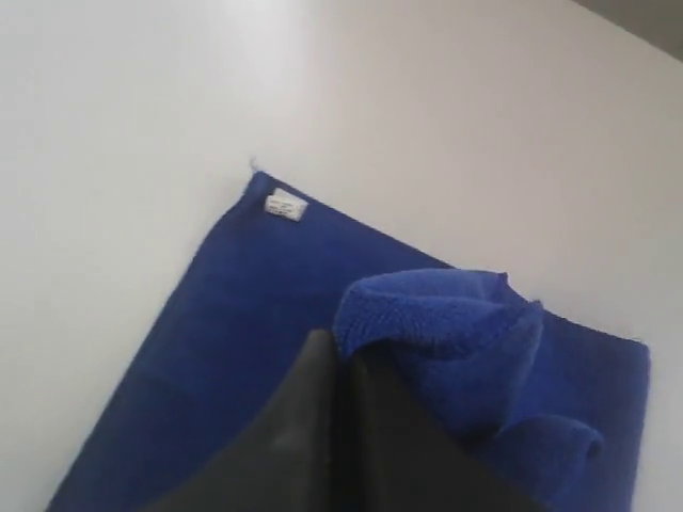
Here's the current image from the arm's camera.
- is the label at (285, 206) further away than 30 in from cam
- No.
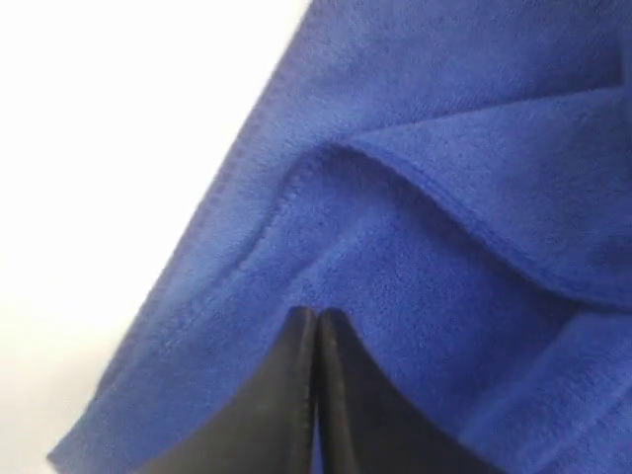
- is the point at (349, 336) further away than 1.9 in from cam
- Yes.
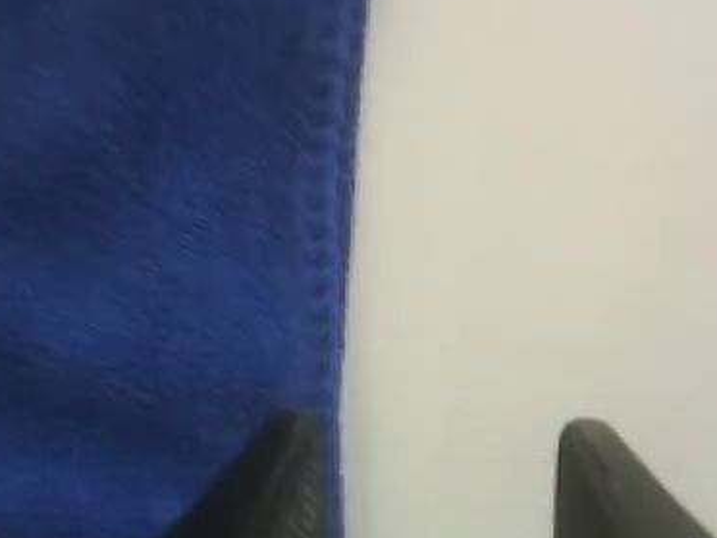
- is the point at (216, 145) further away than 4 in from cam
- Yes.
